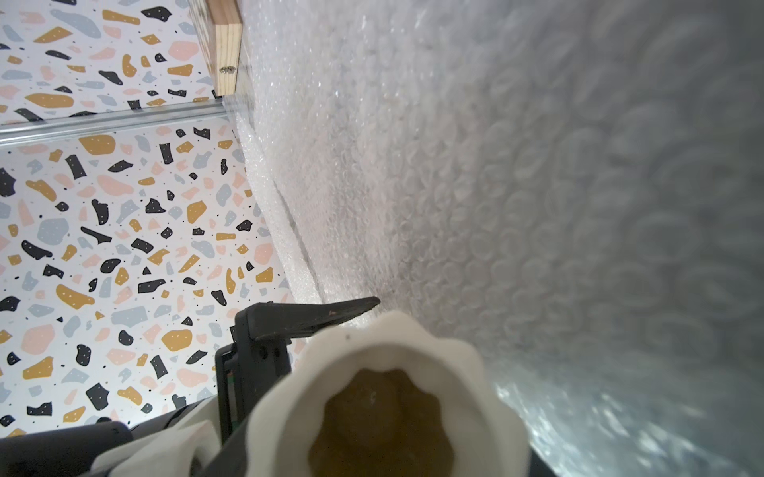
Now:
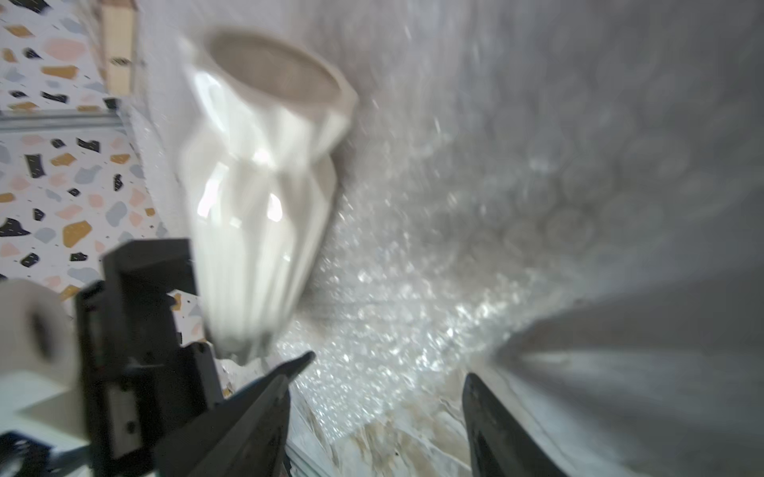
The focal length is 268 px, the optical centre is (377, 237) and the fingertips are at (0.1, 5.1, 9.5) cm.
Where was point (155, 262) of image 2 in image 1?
[277, 332]
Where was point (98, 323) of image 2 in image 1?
[233, 387]
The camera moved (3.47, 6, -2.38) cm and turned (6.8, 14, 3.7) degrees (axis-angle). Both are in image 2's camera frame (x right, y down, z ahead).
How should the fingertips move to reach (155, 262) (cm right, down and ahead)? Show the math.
Same point in image 1: (277, 332)
Lens distortion: small
Without the rotation = (277, 332) rotated by (-6.8, -14, -3.7) degrees = (193, 396)
Disparity in y = 396 - 262 = 134 px
Pixels from centre = 396 - 237 = 159 px
Depth = (focal length · move down - pixels from centre · move ahead) / disparity = (268 · 6 - 159 · (-2.38)) / 134 = (1608 - (-378.42)) / 134 = 1986.42 / 134 = 14.8 cm
Right of the camera = (x - centre x) · depth / focal length = (155 - 377) · 14.8 / 268 = -12.3 cm
Down from the camera = (y - centre y) · depth / focal length = (262 - 237) · 14.8 / 268 = 1.4 cm
From the fingertips = (right, down, depth) - fingertips = (-12.3, 1.4, 14.8) - (0.1, 5.1, 9.5) = (-12.4, -3.7, 5.3) cm
Would the fingertips close on that exact spot? no
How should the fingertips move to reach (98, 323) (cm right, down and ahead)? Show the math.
Same point in image 1: (233, 387)
Lens distortion: small
Without the rotation = (233, 387) rotated by (-6.8, -14, -3.7) degrees = (129, 483)
Disparity in y = 483 - 323 = 160 px
Pixels from centre = 483 - 237 = 246 px
Depth = (focal length · move down - pixels from centre · move ahead) / disparity = (268 · 6 - 246 · (-2.38)) / 160 = (1608 - (-585.48)) / 160 = 2193.48 / 160 = 13.7 cm
Right of the camera ≈ -14.3 cm
Down from the camera ≈ 4.2 cm
From the fingertips = (right, down, depth) - fingertips = (-14.3, 4.2, 13.7) - (0.1, 5.1, 9.5) = (-14.4, -0.9, 4.2) cm
Would the fingertips close on that exact spot? no
